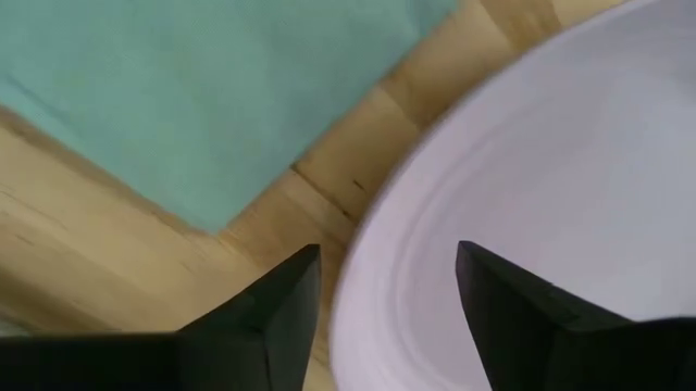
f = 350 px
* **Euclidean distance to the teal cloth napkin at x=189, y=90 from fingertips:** 3 inches.
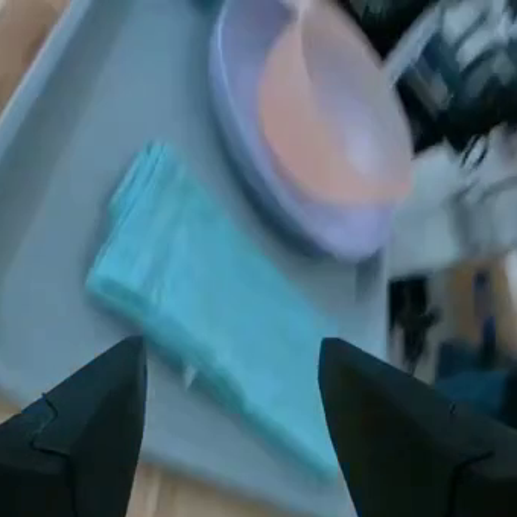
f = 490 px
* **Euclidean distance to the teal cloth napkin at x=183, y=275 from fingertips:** 8 inches.
